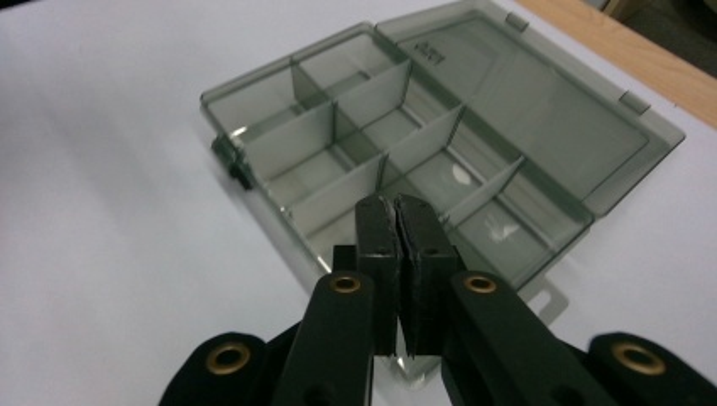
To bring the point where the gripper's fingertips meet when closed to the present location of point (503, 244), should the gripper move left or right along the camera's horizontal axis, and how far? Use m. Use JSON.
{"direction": "right", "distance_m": 0.079}

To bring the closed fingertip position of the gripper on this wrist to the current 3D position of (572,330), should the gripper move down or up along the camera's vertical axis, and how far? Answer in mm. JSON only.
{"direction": "down", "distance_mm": 63}

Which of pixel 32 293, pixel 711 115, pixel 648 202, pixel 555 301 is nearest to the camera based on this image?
pixel 555 301

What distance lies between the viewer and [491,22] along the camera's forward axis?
12.59 inches

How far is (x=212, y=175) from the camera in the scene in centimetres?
23.8

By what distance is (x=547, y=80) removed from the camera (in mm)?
289

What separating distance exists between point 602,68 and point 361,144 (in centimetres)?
23.2

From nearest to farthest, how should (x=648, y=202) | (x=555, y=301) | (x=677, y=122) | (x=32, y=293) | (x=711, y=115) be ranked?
(x=555, y=301) → (x=32, y=293) → (x=648, y=202) → (x=677, y=122) → (x=711, y=115)

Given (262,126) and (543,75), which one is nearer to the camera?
(262,126)

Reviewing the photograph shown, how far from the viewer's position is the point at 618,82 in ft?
0.969

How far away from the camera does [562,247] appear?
0.590 feet

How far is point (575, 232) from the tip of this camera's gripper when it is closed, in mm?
127

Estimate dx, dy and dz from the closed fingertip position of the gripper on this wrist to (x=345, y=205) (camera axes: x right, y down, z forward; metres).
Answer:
(-0.016, -0.005, 0.109)

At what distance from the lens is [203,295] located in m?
0.200

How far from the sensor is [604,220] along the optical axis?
0.234 m

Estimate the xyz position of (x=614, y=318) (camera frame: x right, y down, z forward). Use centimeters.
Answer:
(14.3, 6.5, 20.3)

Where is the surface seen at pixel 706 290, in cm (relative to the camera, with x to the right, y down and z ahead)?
(20.4, 5.1, 21.4)

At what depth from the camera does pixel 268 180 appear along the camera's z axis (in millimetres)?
236

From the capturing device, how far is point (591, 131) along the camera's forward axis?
0.867 feet

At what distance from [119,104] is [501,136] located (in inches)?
10.39

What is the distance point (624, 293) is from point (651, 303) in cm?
1.5

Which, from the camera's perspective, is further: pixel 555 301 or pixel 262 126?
pixel 262 126

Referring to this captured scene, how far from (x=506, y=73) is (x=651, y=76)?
0.514ft

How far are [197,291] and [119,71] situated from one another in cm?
19.4

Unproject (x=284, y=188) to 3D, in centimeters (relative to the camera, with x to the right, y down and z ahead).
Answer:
(-4.6, -0.9, 23.5)

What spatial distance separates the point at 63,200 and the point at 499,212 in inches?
10.66

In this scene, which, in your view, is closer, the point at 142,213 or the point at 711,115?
the point at 142,213
